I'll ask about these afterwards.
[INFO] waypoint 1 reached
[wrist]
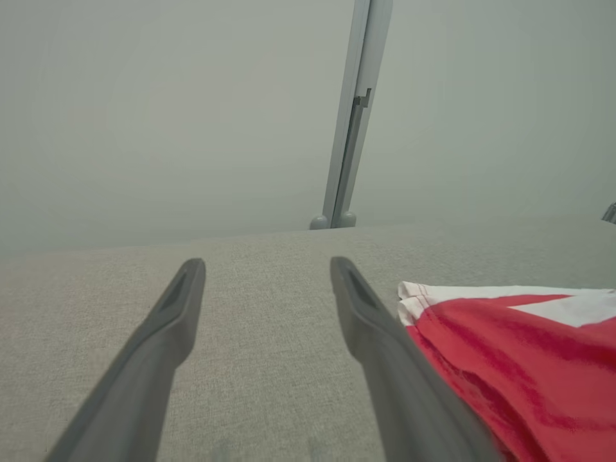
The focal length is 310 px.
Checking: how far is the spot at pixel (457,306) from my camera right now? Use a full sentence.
The spot at pixel (457,306) lies at roughly 24.8 cm from the camera.
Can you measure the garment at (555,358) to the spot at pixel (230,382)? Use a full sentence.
The estimated distance from the spot at pixel (230,382) to the garment at (555,358) is 21.9 cm.
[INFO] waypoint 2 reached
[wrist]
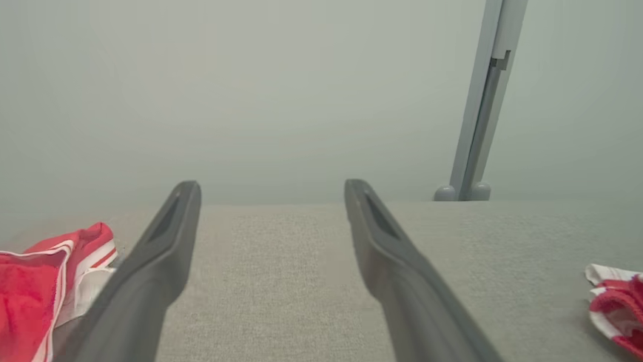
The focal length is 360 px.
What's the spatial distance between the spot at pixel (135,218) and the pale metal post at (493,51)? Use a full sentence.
distance from the spot at pixel (135,218) to the pale metal post at (493,51) is roughly 64.6 cm
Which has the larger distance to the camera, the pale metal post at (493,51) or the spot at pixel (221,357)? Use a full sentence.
Seen from the camera, of the pale metal post at (493,51) and the spot at pixel (221,357) the further one is the pale metal post at (493,51).
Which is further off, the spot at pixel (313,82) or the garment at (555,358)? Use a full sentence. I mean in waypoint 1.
Of the spot at pixel (313,82) and the garment at (555,358), the more distant from the viewpoint is the spot at pixel (313,82).
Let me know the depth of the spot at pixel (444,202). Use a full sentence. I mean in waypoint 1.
The spot at pixel (444,202) lies at roughly 83.9 cm from the camera.
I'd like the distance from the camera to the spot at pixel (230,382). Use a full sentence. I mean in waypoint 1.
The spot at pixel (230,382) has a depth from the camera of 19.1 cm.
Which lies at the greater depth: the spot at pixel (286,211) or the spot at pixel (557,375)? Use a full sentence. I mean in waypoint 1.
Of the spot at pixel (286,211) and the spot at pixel (557,375), the camera is farther from the spot at pixel (286,211).
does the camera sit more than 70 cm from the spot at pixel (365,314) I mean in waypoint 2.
no
